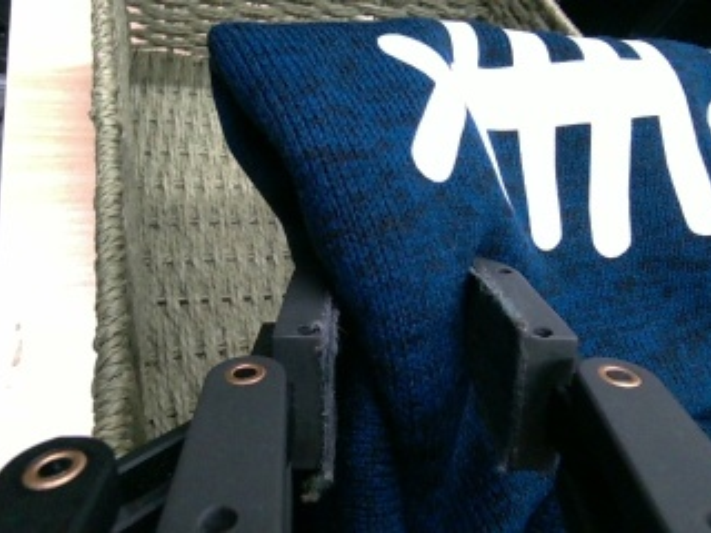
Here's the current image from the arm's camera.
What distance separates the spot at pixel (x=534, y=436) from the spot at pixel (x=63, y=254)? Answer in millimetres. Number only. 249
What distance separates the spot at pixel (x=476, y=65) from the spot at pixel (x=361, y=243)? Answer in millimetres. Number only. 63
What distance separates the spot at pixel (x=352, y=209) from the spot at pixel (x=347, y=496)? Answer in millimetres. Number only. 51
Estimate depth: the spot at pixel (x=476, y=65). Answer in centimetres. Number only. 11.7
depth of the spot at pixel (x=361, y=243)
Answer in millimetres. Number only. 84
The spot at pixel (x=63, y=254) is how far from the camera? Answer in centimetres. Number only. 24.5
